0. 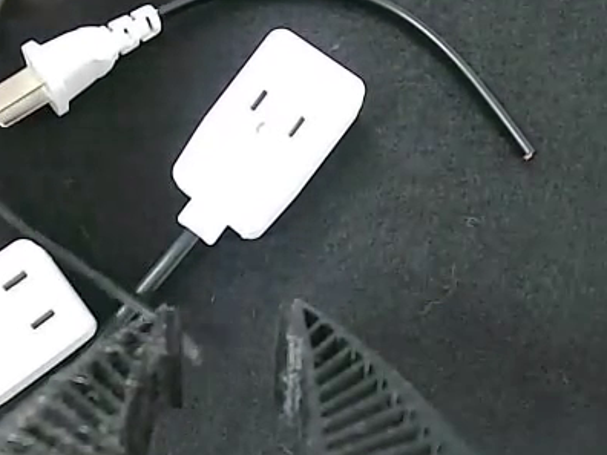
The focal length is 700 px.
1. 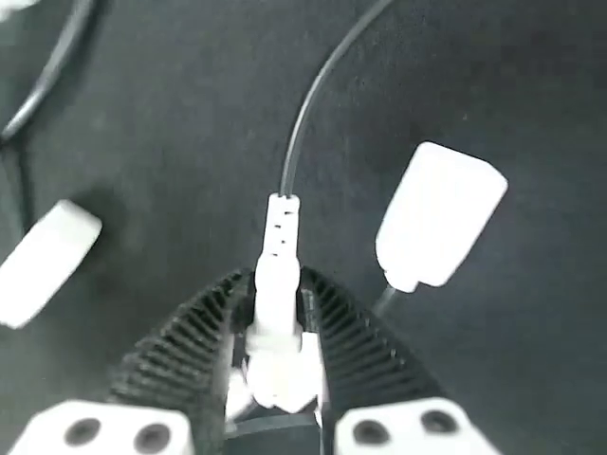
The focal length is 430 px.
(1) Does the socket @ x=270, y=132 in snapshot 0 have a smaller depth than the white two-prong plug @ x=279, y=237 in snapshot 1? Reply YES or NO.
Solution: NO.
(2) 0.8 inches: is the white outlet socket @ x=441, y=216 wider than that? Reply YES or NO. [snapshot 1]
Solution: YES.
